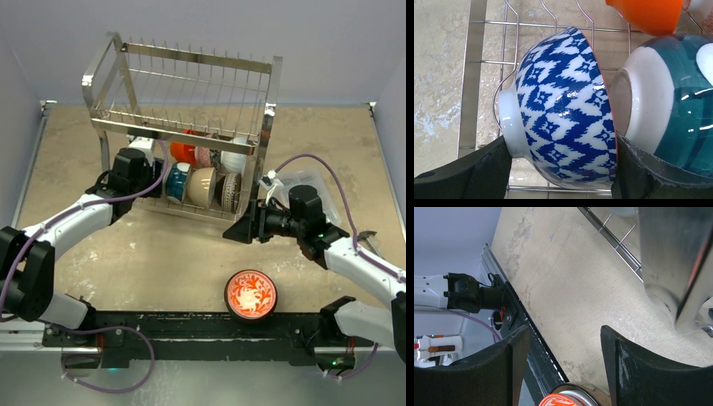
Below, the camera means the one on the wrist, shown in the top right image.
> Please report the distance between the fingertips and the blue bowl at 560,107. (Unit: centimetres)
Around 6.1 cm, I'd say.
